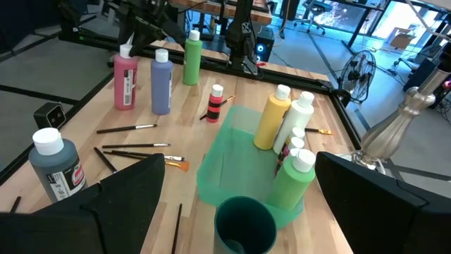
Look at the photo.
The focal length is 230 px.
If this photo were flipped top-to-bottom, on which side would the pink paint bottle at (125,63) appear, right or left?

left

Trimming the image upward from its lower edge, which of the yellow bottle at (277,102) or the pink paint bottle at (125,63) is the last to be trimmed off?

the pink paint bottle

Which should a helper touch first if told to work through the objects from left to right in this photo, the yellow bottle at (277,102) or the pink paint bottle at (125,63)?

the pink paint bottle

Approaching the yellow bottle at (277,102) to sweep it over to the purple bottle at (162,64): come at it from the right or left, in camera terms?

right

